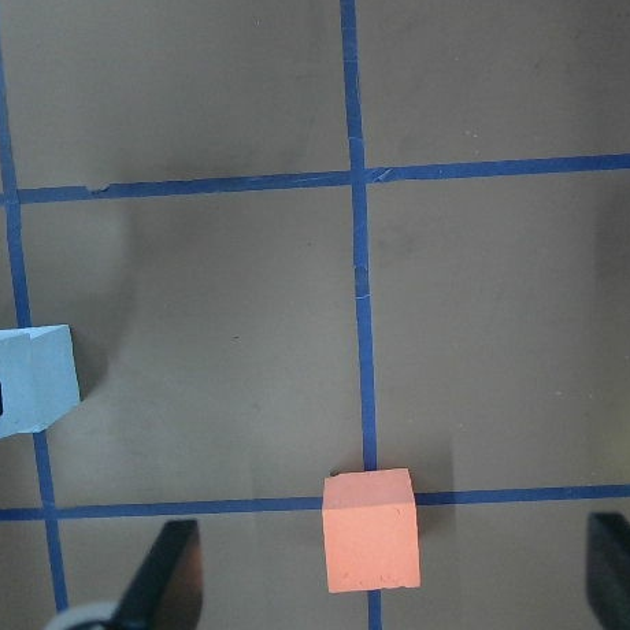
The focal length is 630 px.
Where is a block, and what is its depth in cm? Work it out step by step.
Pixel: (369, 507)
Edges: (366, 472), (375, 587)
Size in the image = √((375 − 366)² + (587 − 472)²) = 115 px
Physical size ≈ 7.6 cm
Depth = focal length × physical size / size in the image = 630 × 7.6 / 115 = 41.6 cm
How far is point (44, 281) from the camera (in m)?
0.453
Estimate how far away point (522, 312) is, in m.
0.449
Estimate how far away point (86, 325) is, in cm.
45.7
